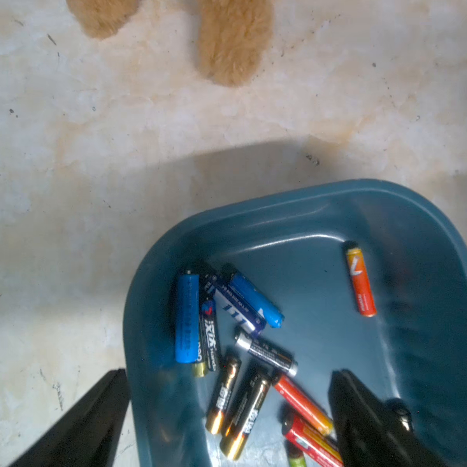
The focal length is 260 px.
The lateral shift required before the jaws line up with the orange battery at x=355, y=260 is 8.2 centimeters right.
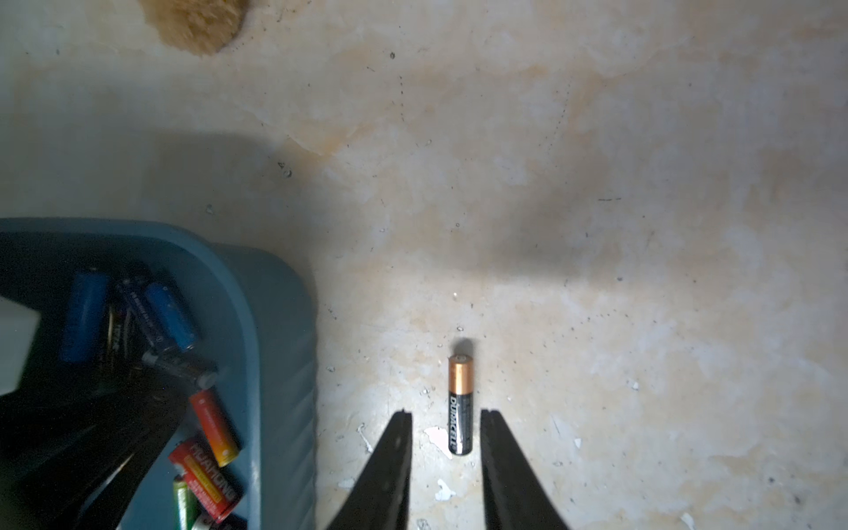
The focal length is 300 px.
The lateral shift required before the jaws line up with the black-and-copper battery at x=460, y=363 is 1.1 centimeters right.
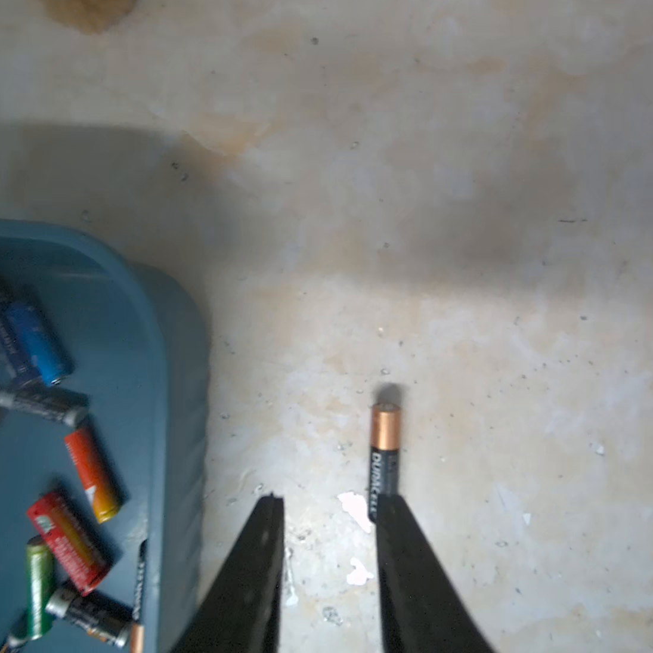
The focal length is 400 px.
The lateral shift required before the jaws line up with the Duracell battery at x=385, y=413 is 2.8 centimeters right.
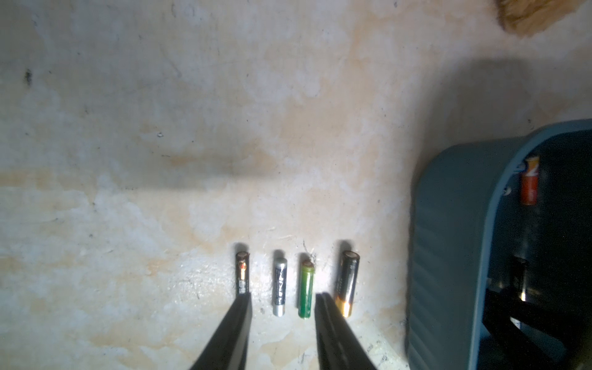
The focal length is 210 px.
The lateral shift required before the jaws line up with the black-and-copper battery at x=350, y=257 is 4.9 centimeters right.
